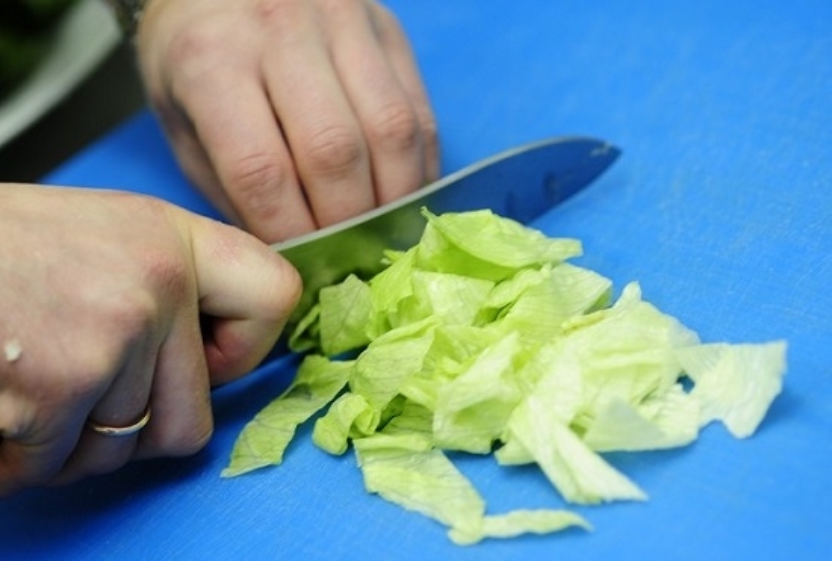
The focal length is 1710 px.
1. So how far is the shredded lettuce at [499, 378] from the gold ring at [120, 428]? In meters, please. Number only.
0.131
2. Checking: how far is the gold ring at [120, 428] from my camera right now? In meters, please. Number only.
0.587
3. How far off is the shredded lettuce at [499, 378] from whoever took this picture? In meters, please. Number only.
0.575
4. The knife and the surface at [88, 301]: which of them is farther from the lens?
knife
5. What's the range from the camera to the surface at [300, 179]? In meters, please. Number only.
0.677
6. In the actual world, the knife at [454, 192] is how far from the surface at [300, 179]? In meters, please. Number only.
0.062
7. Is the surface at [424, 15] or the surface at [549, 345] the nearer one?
surface at [549, 345]
